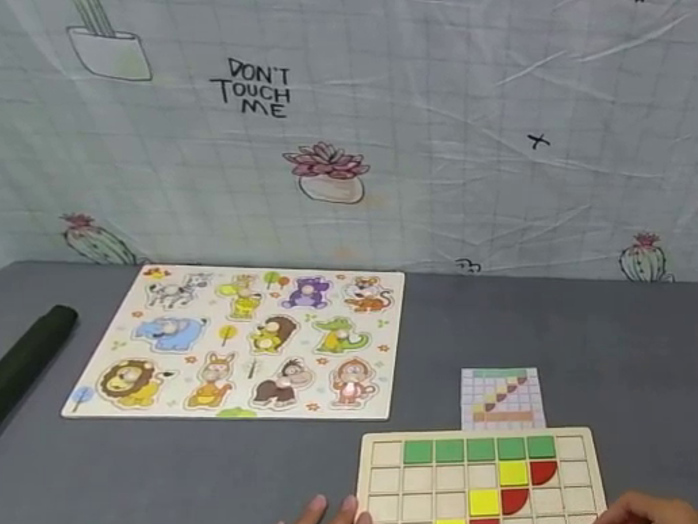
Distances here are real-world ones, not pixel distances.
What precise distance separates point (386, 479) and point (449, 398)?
11.3 cm

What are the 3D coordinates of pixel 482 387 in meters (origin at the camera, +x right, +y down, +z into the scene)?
(0.135, 0.144, 0.646)

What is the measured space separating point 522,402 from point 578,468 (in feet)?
0.32

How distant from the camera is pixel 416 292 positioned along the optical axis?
0.78 m

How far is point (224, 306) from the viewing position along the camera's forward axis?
77.4cm

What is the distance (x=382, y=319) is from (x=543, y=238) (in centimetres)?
21.4

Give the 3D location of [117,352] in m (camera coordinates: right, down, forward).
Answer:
(-0.228, 0.105, 0.738)

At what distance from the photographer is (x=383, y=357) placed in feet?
2.27

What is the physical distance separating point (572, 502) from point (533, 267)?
1.083 feet

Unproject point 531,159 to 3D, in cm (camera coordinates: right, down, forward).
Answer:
(18.4, -11.9, 64.1)

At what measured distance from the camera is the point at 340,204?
29.18 inches

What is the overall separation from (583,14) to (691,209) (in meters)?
0.28

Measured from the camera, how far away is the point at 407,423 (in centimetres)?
62.0

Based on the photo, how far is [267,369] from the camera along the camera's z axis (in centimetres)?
69.6

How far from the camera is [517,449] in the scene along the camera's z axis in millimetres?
578

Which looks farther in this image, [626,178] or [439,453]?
[626,178]

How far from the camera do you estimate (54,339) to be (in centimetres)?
75.4

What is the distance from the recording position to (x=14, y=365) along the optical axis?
2.343 feet

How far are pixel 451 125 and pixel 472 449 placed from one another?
0.35m
